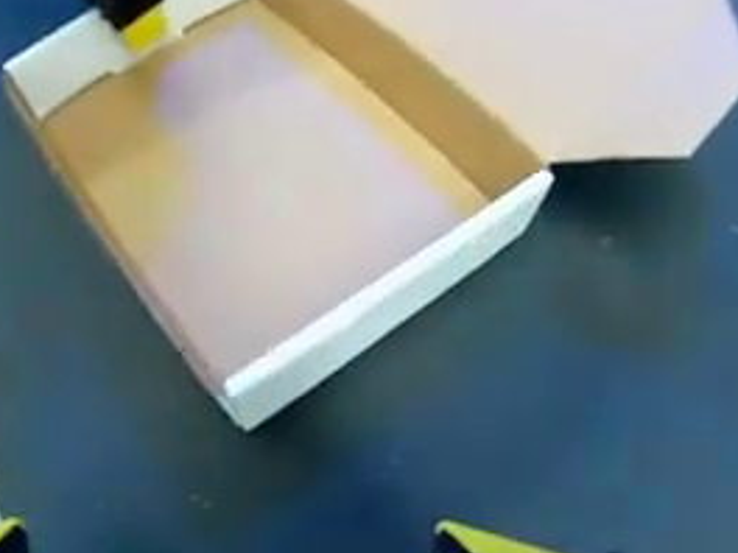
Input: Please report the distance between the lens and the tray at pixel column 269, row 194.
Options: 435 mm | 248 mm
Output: 248 mm
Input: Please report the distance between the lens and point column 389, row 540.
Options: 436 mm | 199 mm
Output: 199 mm
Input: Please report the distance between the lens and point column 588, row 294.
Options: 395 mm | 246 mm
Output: 246 mm
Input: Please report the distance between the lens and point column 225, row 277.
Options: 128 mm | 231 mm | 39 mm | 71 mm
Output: 231 mm
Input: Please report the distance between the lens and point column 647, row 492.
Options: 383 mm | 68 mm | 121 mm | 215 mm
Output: 215 mm
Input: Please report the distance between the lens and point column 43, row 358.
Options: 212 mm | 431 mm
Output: 212 mm
